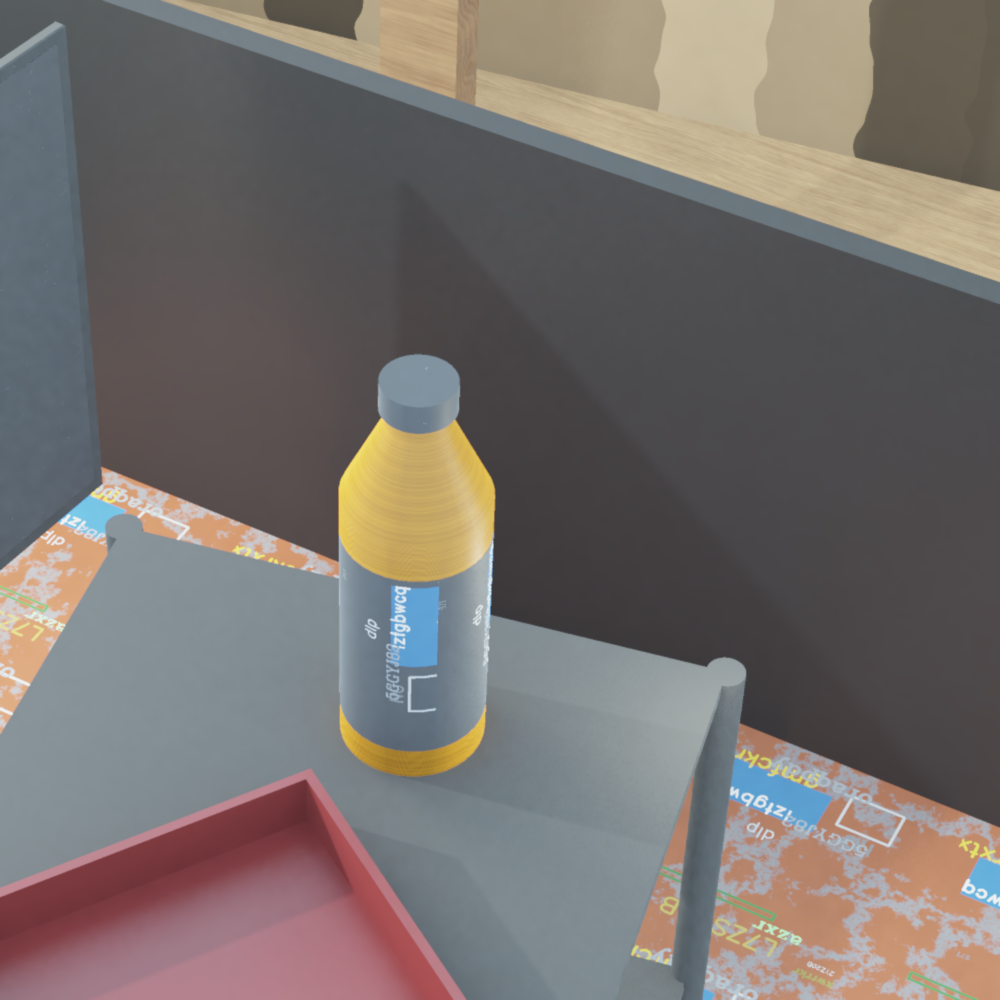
From pixel (x=2, y=396) to the bottle @ (x=415, y=579) it is 3 feet.
In this photo, of the bottle @ (x=415, y=579) and pixel (x=2, y=396), the more distant one is pixel (x=2, y=396).
Of the two, pixel (x=584, y=37) and pixel (x=18, y=527), the one nearest the camera is pixel (x=18, y=527).
The distance from the camera to pixel (x=935, y=557) is 6 feet.
